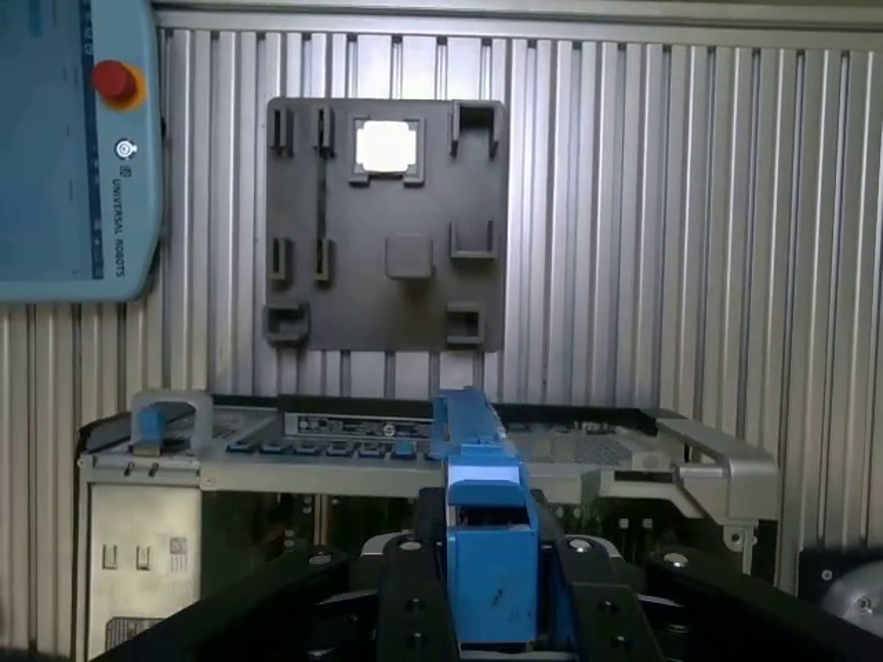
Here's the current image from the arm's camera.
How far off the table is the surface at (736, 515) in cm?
16.6 cm
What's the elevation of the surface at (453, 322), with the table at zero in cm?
2.2 cm
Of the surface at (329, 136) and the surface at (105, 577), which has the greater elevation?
the surface at (105, 577)
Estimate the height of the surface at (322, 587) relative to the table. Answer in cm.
38.3 cm
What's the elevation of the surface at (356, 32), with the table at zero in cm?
0.0 cm
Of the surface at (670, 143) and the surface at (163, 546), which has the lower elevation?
the surface at (670, 143)
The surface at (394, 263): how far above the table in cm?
14.0 cm
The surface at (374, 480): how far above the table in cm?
16.5 cm
